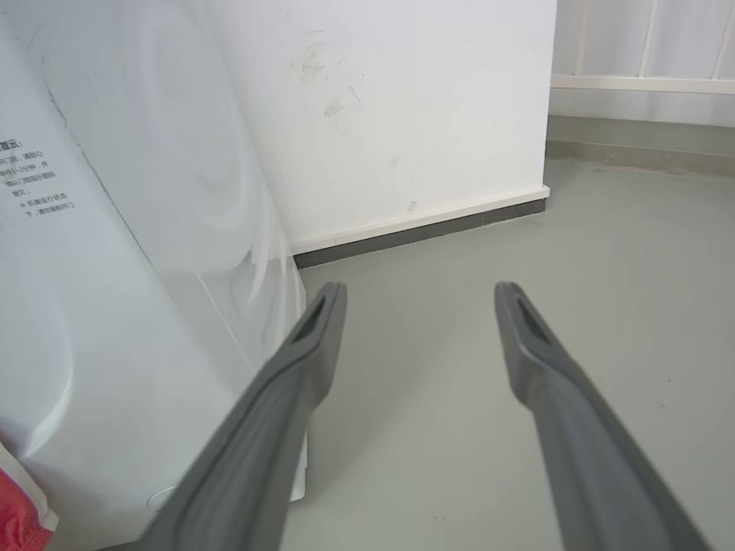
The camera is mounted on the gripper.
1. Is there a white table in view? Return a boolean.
False
2. What is the depth value of the white wall located at (400, 115)? I need it in inches. No need to be exact. Number only. Answer unknown if you can't see it.
33
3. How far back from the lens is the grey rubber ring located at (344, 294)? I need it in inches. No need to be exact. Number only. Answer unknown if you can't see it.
unknown
4. Locate a printed sticker and estimate the distance from the camera (inches). Answer unknown if you can't see it.
(22, 180), 10 inches
